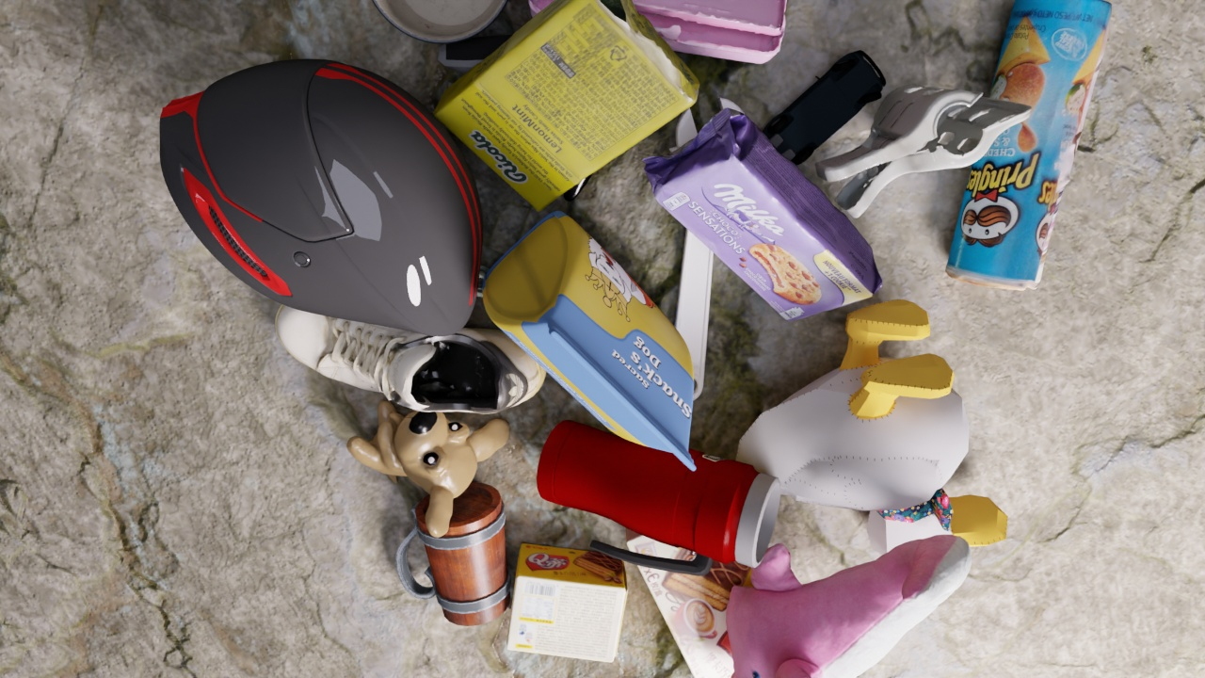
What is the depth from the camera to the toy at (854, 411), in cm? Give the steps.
Opposite edges: (738, 443), (969, 443)
Actual span parallel to the image plane ≈ 20.3 cm
Span in the image = 969 - 738 = 231 px
Focal length ≈ 860 px
Depth = focal length × actual span / span in the image = 860 × 20.3 / 231 = 75.6 cm
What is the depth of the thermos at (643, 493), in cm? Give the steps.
Opposite edges: (538, 464), (775, 523)
Actual span parallel to the image plane ≈ 21.1 cm
Span in the image = √((775 - 538)² + (523 - 464)²) = 244 px
Depth = focal length × actual span / span in the image = 860 × 21.1 / 244 = 74.4 cm
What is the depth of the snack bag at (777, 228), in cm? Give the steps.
Opposite edges: (701, 129), (869, 298)
Actual span parallel to the image plane ≈ 19.3 cm
Span in the image = √((869 - 701)² + (298 - 129)²) = 238 px
Depth = focal length × actual span / span in the image = 860 × 19.3 / 238 = 69.7 cm
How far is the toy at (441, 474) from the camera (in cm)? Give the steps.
Opposite edges: (503, 419), (427, 533)
Actual span parallel to the image plane ≈ 12.3 cm
Span in the image = √((503 - 427)² + (533 - 419)²) = 137 px
Depth = focal length × actual span / span in the image = 860 × 12.3 / 137 = 77.2 cm
